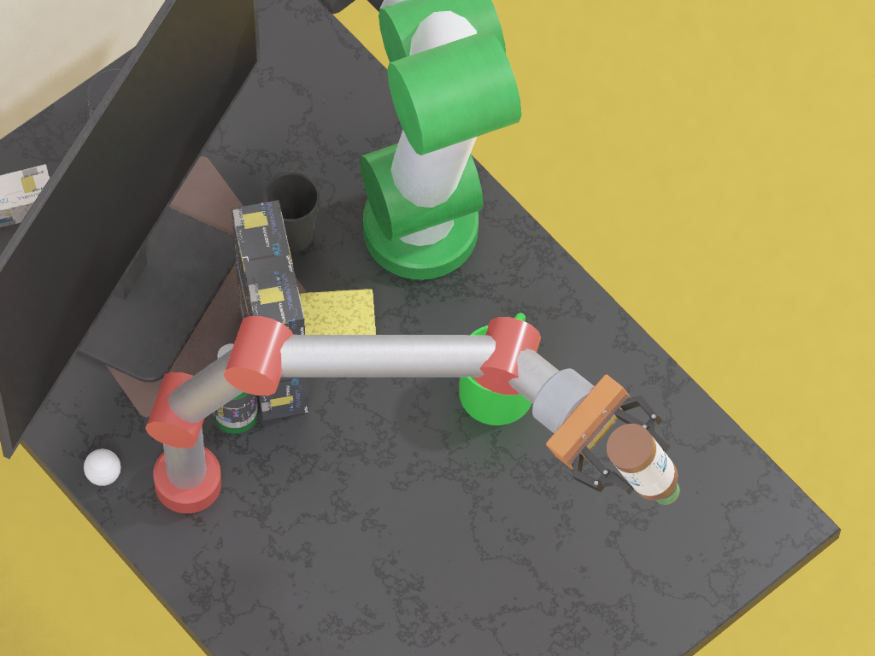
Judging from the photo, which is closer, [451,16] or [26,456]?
[451,16]

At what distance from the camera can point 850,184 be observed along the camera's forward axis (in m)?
5.42

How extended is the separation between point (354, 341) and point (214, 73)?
1.633 ft

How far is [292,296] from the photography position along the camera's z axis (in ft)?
13.15

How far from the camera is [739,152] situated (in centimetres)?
543.9

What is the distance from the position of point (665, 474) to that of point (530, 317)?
21.29 inches

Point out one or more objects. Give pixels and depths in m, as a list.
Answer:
- box (269, 291): 4.010 m
- bottle (643, 463): 3.713 m

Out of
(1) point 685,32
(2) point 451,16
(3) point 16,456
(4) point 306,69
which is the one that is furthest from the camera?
(1) point 685,32

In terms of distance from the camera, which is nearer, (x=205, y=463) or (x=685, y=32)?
(x=205, y=463)

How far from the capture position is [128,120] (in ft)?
12.97

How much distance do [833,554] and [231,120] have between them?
1.25m

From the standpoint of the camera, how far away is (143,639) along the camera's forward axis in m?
5.05

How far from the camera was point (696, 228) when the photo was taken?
5.38 metres

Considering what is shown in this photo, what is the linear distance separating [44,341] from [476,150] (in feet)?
5.06

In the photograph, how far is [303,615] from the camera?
4.08m

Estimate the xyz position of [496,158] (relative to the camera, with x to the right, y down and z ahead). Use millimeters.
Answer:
(89, -258, 5429)

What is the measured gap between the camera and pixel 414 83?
382.6 centimetres

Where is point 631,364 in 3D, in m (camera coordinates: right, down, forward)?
(0.229, 0.043, 4.239)
